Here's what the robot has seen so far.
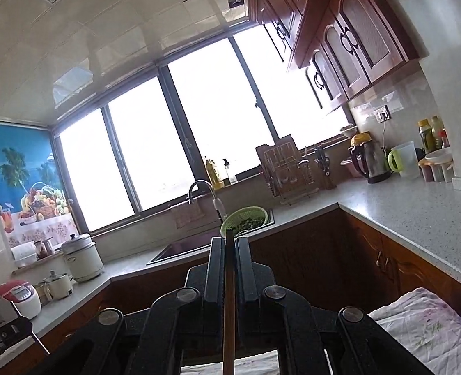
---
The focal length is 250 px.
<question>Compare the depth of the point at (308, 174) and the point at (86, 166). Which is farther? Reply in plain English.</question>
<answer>For the point at (308, 174) versus the point at (86, 166), the deeper object is the point at (86, 166).</answer>
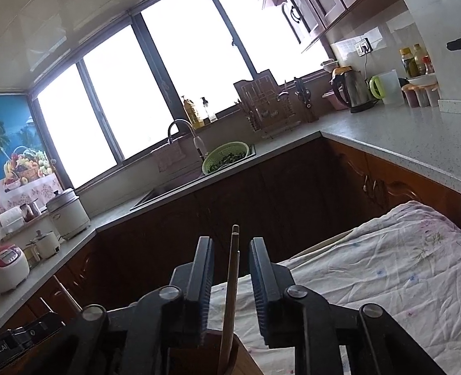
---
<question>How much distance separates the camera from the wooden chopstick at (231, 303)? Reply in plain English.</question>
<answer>The distance from the camera to the wooden chopstick at (231, 303) comes out to 0.15 m.</answer>
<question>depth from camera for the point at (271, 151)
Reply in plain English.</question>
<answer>The depth at the point at (271, 151) is 1.22 m.</answer>
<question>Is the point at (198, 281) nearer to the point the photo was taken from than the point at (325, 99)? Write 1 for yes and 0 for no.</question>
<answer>1</answer>
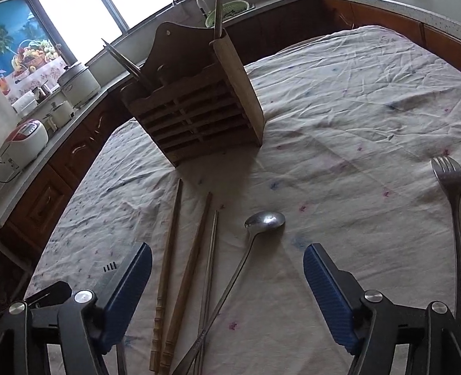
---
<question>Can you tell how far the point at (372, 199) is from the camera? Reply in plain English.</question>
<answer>From the look of it, the point at (372, 199) is 0.19 m from the camera.</answer>
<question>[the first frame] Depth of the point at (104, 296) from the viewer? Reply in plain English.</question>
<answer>The estimated depth of the point at (104, 296) from the camera is 1.29 m.</answer>
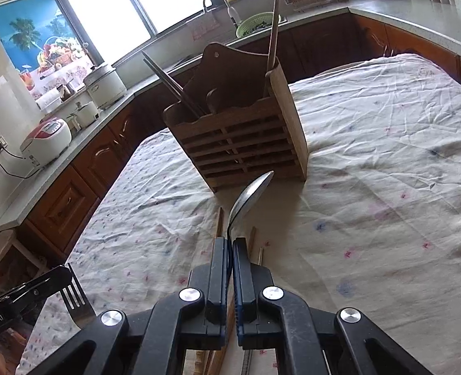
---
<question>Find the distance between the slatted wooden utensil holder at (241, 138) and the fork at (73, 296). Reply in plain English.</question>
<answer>The vector from the slatted wooden utensil holder at (241, 138) to the fork at (73, 296) has a length of 0.25 m.</answer>
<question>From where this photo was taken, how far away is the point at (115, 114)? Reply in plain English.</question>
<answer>The distance from the camera to the point at (115, 114) comes out to 1.36 m.</answer>
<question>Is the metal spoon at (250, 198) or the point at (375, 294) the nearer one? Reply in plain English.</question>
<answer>Between the metal spoon at (250, 198) and the point at (375, 294), the lens is nearest to the metal spoon at (250, 198).</answer>
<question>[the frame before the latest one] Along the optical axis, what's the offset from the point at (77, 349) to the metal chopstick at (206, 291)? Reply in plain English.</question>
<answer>The front-to-back separation from the point at (77, 349) back to the metal chopstick at (206, 291) is 0.15 m.</answer>
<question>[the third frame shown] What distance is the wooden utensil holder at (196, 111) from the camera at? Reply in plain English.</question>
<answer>From the lens, the wooden utensil holder at (196, 111) is about 0.29 m away.</answer>
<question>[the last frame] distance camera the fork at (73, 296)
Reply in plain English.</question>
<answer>In camera coordinates, the fork at (73, 296) has a depth of 0.18 m.</answer>
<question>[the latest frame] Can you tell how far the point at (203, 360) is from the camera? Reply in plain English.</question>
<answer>From the lens, the point at (203, 360) is about 0.19 m away.</answer>
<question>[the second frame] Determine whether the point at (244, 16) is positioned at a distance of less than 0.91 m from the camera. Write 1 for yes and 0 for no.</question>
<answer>0</answer>
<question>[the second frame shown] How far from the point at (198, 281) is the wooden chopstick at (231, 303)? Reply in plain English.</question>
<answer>The distance of the wooden chopstick at (231, 303) from the point at (198, 281) is about 0.07 m.</answer>
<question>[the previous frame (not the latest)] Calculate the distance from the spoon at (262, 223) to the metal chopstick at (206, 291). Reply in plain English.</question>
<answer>The segment joining the spoon at (262, 223) and the metal chopstick at (206, 291) has a length of 0.08 m.</answer>
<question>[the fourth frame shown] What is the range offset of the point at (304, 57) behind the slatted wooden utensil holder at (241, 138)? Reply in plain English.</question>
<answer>Taking the slatted wooden utensil holder at (241, 138) as the reference, the point at (304, 57) is farther away by 0.90 m.</answer>
